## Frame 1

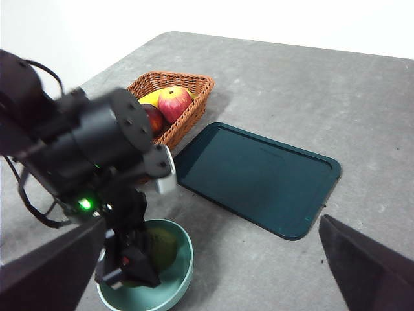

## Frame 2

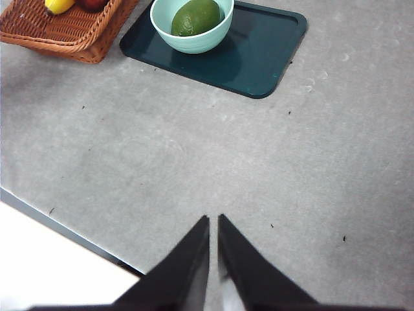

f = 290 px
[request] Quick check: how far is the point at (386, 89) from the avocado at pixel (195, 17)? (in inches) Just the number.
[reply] 10.7
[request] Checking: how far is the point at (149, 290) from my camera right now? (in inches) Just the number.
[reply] 2.8
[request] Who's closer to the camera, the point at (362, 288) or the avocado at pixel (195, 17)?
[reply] point at (362, 288)
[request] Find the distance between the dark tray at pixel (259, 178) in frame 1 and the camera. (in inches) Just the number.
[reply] 18.9
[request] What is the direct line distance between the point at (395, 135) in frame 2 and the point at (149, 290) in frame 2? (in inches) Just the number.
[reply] 14.5
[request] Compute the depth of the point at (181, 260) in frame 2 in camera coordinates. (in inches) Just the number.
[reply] 3.3
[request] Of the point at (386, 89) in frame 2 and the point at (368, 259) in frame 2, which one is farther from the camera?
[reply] point at (386, 89) in frame 2
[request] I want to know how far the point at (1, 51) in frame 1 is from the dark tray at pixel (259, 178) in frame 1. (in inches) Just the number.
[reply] 14.6
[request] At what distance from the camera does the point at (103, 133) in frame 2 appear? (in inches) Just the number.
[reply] 16.2
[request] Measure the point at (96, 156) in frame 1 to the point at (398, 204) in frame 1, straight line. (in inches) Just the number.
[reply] 15.7
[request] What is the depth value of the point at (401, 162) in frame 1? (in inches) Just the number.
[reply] 18.0
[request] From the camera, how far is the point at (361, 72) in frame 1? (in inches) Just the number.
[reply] 25.3
